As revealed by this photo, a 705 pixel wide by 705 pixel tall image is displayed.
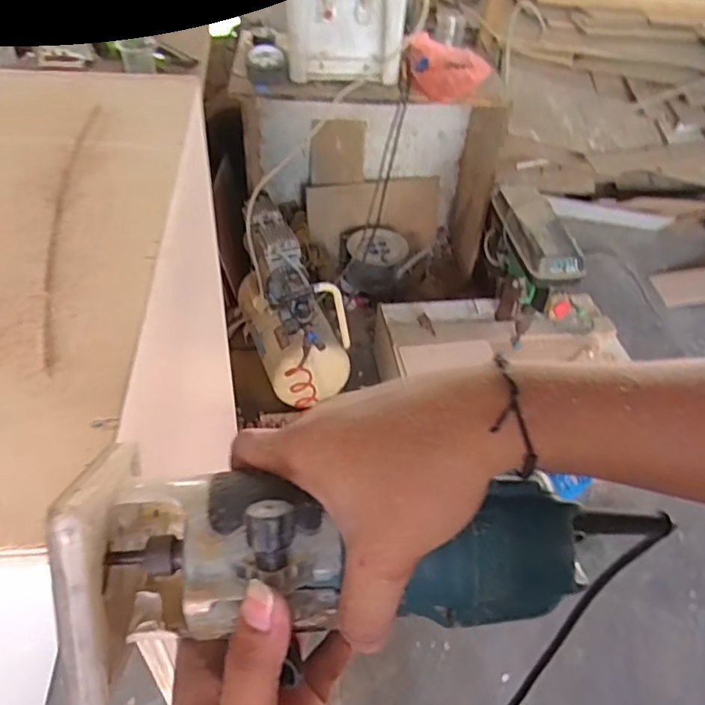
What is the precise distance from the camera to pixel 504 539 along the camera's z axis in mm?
249

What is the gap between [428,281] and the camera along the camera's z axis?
91.99 inches

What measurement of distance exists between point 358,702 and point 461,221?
1.70m

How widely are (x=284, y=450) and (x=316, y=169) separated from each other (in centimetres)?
213.3

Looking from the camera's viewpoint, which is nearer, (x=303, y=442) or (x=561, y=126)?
(x=303, y=442)

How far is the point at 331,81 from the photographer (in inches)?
67.39

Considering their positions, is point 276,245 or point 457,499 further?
point 276,245

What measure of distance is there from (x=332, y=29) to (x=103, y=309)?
1.52m

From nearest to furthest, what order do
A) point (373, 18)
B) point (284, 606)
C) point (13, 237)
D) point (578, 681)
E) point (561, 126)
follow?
point (284, 606), point (13, 237), point (578, 681), point (373, 18), point (561, 126)

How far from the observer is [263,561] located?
0.774 feet

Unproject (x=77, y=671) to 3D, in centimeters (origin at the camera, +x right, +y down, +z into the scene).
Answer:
(-10.7, 12.5, 23.4)

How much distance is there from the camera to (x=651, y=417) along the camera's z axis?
212mm

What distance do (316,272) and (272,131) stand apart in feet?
1.82

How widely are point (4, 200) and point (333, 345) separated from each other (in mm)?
1286

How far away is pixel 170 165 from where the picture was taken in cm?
51.5

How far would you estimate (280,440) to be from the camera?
0.27 meters

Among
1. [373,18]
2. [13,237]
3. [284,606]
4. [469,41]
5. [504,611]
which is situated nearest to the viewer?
[284,606]

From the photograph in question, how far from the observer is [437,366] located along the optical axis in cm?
180.8

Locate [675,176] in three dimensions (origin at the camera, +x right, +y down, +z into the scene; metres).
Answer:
(1.305, -0.709, 2.423)

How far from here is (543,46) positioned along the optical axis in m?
2.16

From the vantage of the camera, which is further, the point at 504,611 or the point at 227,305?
the point at 227,305

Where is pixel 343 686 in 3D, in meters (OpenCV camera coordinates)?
(-0.020, 0.718, 1.288)

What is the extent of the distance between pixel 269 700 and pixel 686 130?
8.625 ft
